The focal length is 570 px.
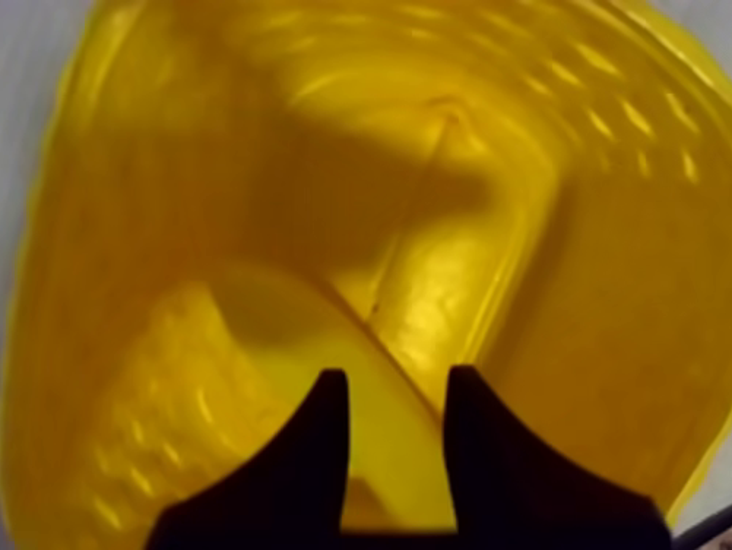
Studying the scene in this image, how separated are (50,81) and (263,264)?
0.14 metres

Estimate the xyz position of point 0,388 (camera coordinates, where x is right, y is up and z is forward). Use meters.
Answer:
(-0.196, -0.060, 0.253)

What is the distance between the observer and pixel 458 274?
8.75 inches

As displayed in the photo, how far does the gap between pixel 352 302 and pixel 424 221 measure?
0.144 ft

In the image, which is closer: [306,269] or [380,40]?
[380,40]

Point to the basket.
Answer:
(628, 293)

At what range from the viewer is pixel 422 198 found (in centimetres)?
21.9

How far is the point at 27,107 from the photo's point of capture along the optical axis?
0.22 metres

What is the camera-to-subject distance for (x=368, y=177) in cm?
22.0

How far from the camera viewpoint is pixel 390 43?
19.2 cm

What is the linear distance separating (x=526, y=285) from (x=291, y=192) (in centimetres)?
10.1

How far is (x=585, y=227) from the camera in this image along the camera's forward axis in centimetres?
20.6

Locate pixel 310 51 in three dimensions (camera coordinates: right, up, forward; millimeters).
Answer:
(-21, 82, 196)

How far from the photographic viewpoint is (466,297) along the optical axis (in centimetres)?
22.4

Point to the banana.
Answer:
[389, 441]

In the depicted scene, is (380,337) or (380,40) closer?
(380,40)

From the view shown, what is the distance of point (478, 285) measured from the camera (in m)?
0.22

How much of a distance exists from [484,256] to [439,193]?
0.03 meters
